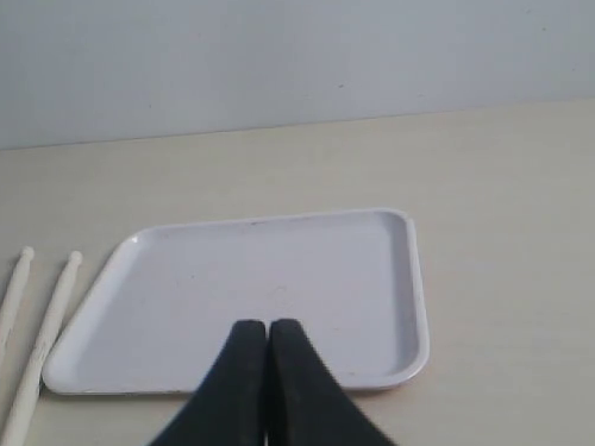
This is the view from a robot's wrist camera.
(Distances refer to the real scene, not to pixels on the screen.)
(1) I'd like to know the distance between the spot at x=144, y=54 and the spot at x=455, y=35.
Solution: Around 36.5 cm.
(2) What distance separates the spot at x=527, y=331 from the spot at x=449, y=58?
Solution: Around 36.5 cm.
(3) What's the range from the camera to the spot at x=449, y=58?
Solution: Around 64.8 cm.
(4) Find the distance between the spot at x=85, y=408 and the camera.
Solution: Around 37.9 cm.
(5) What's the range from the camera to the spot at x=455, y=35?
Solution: Around 63.2 cm.
